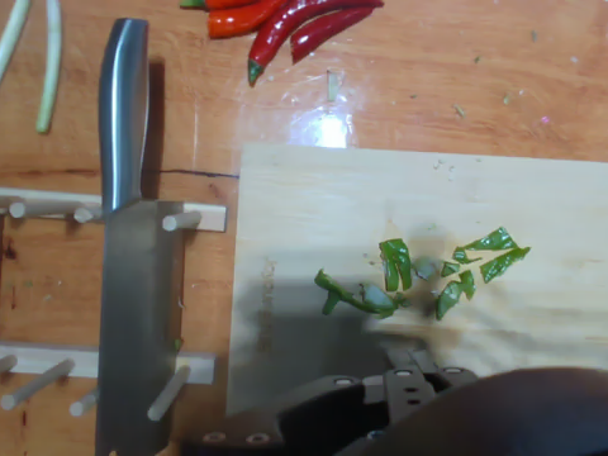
How far does the camera sit from the chili peppers at (403,265)? Answer: 426 millimetres.
Depth to the steel knife at (131,253), please. Answer: 326 millimetres.
I need the actual distance from the chili peppers at (403,265) to the steel knife at (131,253), not the on-screen one. Answer: 200 millimetres.
Could you tell me how far apart the spot at (430,71) and the wooden cutting board at (555,228) really are? Answer: 152 millimetres.
Let me check the distance from the spot at (517,290) to the spot at (75,119). Answer: 358 millimetres.
